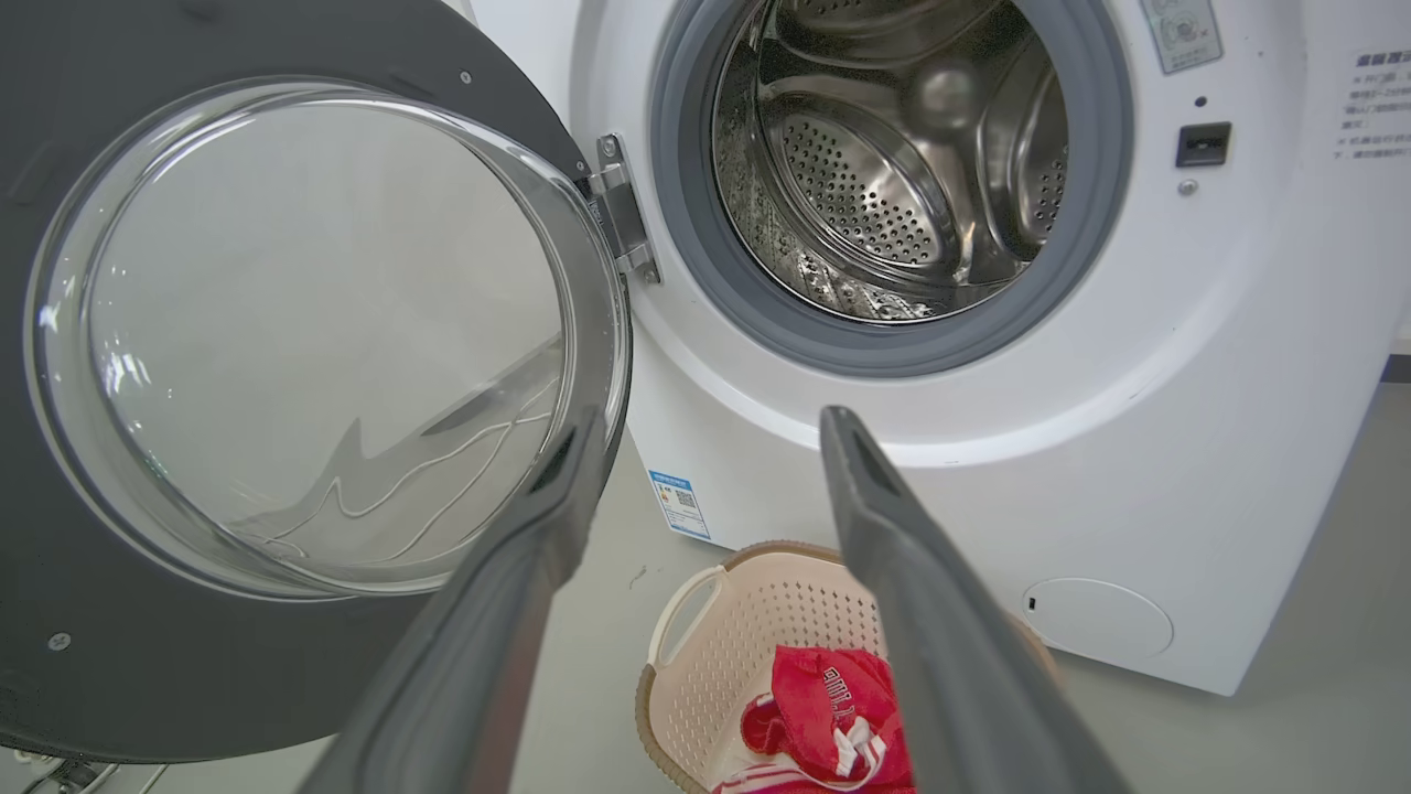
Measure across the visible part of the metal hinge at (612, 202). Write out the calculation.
Real span ≈ 11.4 cm
Edge pixels: (597, 149), (633, 270)
Apparent span = √((633 - 597)² + (270 - 149)²) = 126 px
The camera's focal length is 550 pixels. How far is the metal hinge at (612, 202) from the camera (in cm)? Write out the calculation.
Distance = focal length · real span / apparent span = 550 · 11.4 / 126 = 49.8 cm
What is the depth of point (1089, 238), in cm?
33.8
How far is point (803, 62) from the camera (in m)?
0.736
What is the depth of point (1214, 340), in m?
0.316
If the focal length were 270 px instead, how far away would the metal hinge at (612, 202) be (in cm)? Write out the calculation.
Distance = focal length · real span / apparent span = 270 · 11.4 / 126 = 24.4 cm
